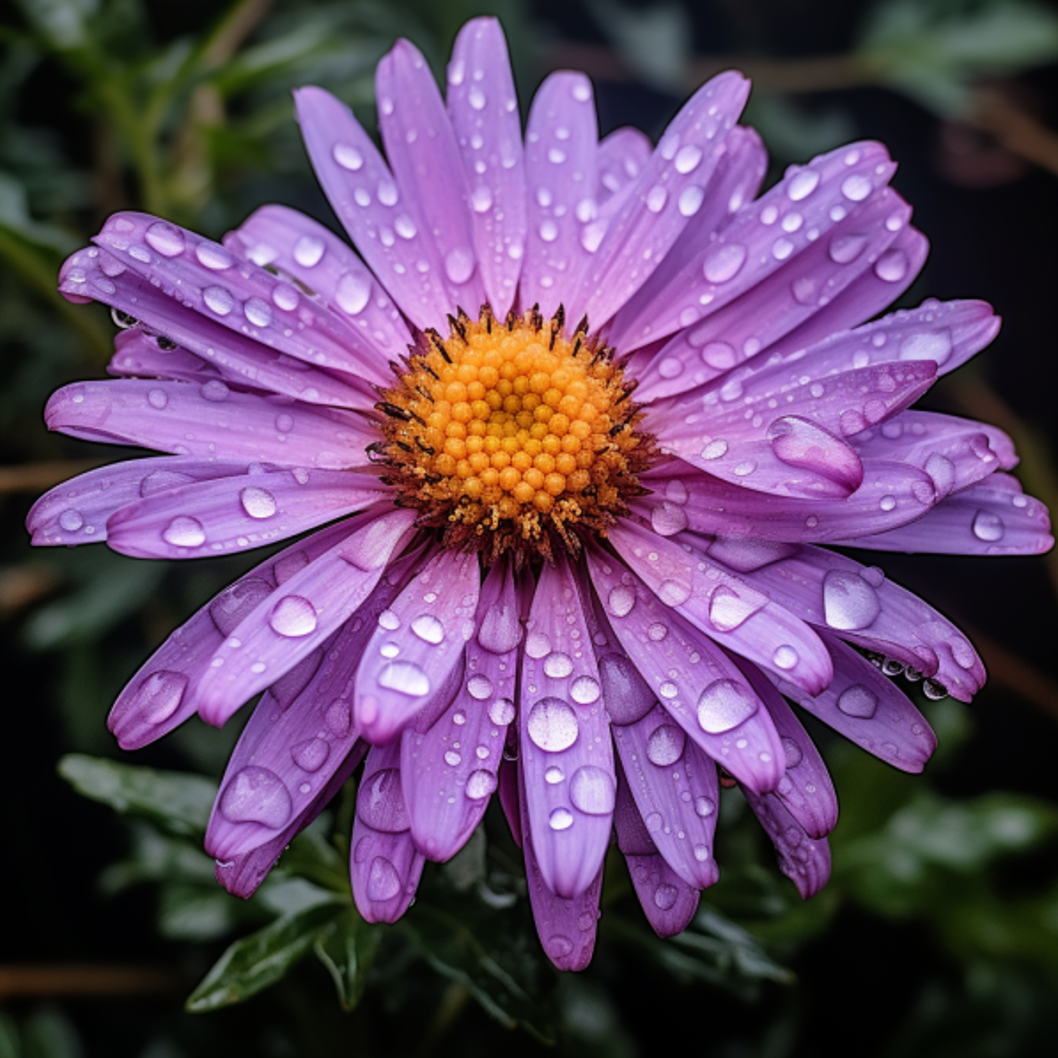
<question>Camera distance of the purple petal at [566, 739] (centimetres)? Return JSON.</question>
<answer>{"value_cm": 7.8}</answer>
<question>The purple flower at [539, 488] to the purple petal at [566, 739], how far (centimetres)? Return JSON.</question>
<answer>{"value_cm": 1.6}</answer>
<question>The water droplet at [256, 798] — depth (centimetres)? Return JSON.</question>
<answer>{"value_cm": 7.7}</answer>
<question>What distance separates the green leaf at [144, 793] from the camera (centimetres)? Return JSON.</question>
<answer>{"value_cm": 9.3}</answer>
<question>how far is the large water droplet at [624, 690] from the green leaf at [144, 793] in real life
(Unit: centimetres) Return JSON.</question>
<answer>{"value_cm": 3.0}</answer>
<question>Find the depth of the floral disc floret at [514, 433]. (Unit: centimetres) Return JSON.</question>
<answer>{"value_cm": 9.1}</answer>
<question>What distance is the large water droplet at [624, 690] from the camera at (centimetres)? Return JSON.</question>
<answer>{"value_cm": 8.2}</answer>
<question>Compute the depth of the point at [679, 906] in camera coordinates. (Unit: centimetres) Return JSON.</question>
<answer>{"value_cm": 7.8}</answer>
